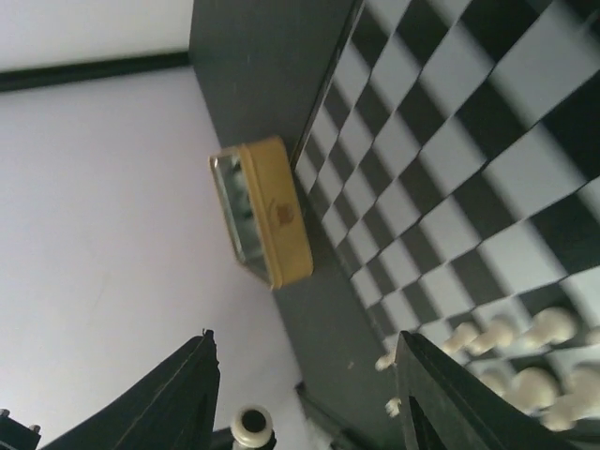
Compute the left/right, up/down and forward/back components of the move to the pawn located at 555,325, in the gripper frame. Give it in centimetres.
Right 12 cm, down 4 cm, forward 6 cm
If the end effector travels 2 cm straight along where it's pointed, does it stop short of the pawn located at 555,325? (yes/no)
Yes
